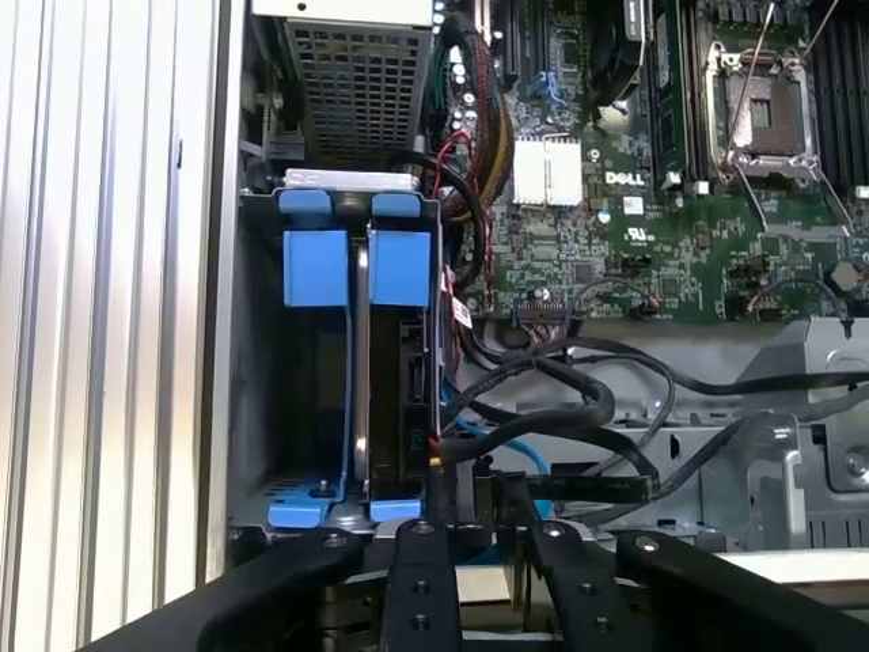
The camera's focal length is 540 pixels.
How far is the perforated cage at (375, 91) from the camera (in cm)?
22.9
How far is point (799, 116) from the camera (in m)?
0.367
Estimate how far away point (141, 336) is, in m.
0.323
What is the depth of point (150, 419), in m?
0.318
